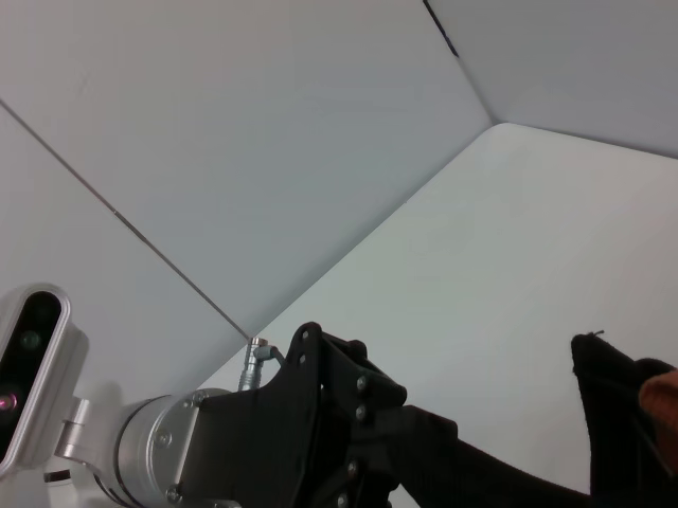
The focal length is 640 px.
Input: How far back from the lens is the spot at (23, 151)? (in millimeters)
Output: The spot at (23, 151) sits about 613 mm away.
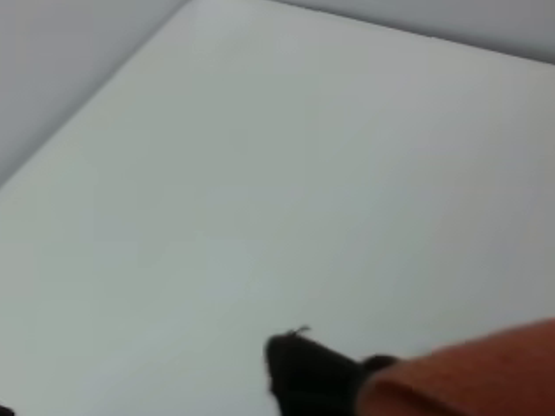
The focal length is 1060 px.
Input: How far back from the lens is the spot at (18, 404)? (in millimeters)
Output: The spot at (18, 404) sits about 580 mm away.
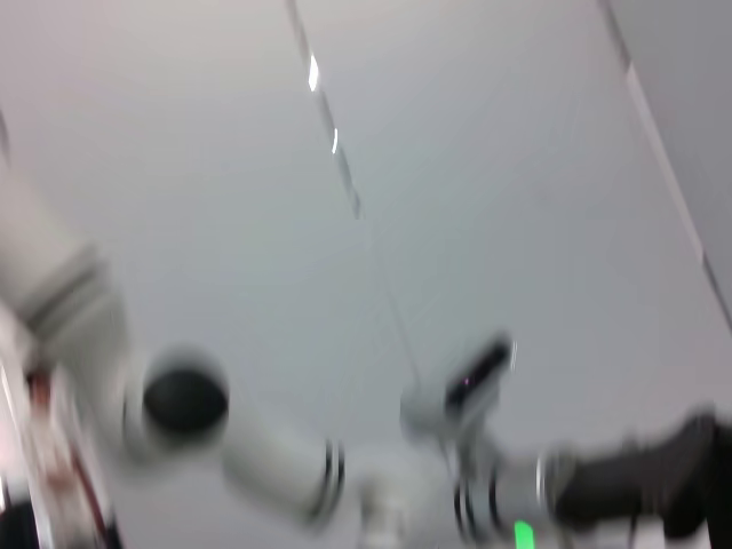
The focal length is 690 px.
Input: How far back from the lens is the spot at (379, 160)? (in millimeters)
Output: The spot at (379, 160) sits about 899 mm away.
